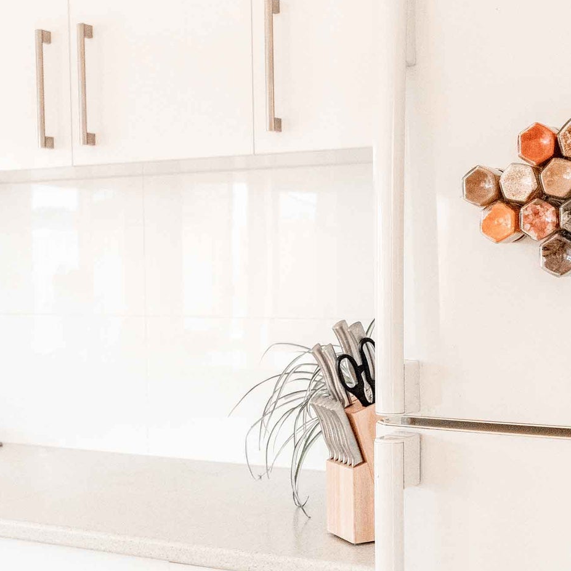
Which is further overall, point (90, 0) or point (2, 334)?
point (2, 334)

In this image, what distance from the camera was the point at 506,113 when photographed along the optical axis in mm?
1046

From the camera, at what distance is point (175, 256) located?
2.09 m

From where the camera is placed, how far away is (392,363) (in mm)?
1088

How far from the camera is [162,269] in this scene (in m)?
2.10

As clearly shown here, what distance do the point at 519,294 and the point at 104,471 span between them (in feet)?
3.99

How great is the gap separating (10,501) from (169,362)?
495 millimetres

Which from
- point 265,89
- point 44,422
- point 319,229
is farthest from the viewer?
point 44,422

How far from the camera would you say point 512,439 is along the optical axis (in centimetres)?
105

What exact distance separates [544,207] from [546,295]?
0.10 m

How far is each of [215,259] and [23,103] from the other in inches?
19.7

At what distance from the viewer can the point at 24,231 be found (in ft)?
7.54

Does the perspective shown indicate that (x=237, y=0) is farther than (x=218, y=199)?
No

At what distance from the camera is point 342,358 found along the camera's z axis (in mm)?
1522

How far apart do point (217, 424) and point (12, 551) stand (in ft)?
1.82

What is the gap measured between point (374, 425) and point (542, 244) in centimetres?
52

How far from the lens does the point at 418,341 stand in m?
1.11

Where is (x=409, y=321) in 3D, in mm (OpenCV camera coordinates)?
(150, 43, 1111)

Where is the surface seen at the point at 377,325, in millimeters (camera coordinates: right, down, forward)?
(112, 48, 1118)

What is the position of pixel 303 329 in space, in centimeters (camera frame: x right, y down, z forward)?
(4, 9, 194)

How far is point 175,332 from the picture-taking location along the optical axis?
2095 millimetres

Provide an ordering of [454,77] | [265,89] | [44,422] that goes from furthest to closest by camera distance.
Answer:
[44,422], [265,89], [454,77]
